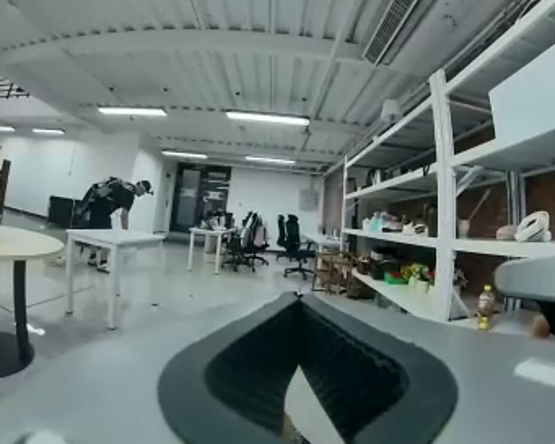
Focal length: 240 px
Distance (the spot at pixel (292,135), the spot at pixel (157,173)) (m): 3.31
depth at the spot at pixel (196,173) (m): 5.69
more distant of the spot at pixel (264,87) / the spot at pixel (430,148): spot at pixel (264,87)
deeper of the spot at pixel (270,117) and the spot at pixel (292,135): spot at pixel (292,135)
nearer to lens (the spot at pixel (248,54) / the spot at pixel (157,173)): spot at pixel (248,54)
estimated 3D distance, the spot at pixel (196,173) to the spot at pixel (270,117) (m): 3.08
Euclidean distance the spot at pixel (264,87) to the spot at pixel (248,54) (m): 0.72
